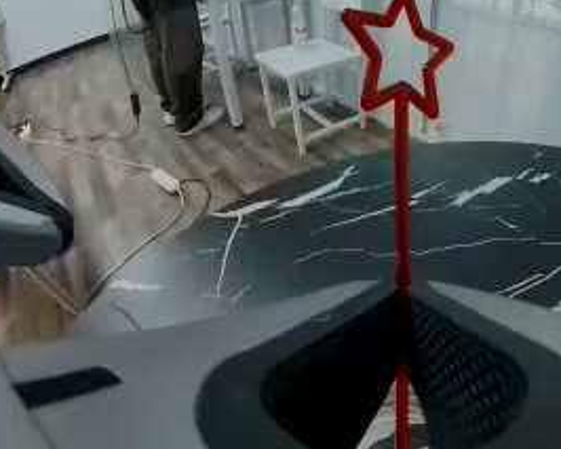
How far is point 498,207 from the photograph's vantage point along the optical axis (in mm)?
261

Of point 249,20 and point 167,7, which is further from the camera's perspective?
point 249,20

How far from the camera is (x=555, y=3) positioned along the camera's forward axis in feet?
1.935

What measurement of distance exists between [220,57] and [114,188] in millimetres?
873

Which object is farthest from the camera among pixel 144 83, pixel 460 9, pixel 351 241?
pixel 144 83

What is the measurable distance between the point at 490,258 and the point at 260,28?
2.283 meters

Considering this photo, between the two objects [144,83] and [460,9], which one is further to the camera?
[144,83]

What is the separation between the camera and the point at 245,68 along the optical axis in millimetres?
2477

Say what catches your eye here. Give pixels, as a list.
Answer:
- red star stick (397, 57)

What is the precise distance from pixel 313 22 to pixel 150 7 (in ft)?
3.043

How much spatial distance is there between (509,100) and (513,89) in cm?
5.2

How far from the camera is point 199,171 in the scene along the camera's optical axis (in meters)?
1.695

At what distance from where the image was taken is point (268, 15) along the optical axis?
186.2cm

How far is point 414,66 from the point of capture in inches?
49.89

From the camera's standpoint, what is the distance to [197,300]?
0.286m

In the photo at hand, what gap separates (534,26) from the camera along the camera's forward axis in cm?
70.1

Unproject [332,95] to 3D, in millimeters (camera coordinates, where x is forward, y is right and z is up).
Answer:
(1832, 283, 772)

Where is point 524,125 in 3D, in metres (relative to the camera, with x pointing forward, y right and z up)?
(0.967, 0.952, 0.354)
